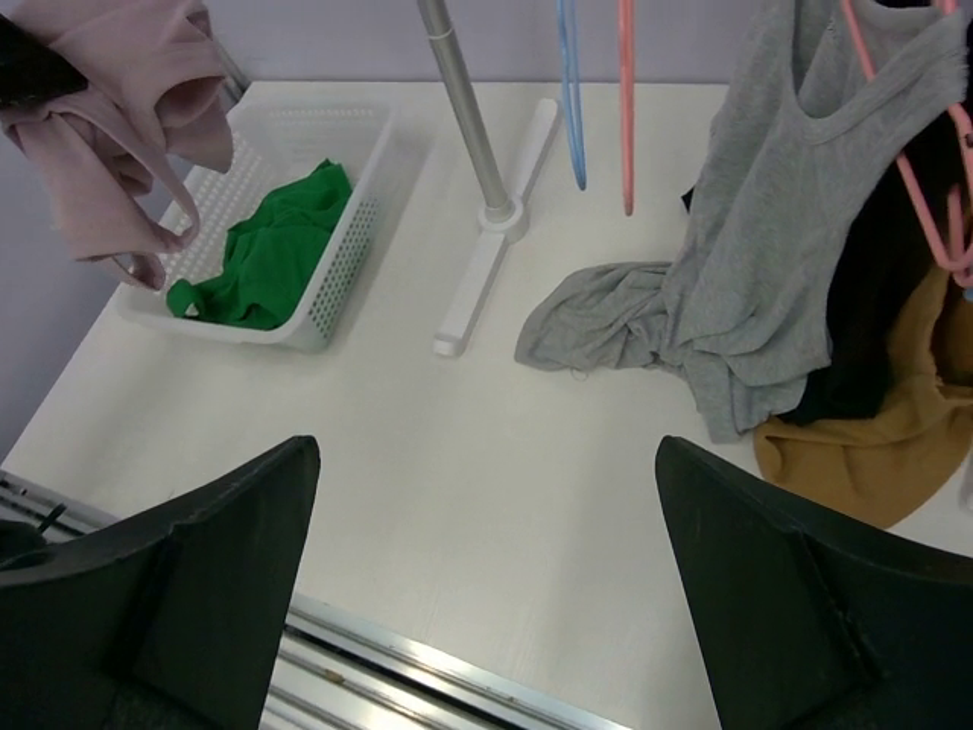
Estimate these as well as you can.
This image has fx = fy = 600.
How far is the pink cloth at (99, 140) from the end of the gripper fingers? About 420 millimetres straight-line.
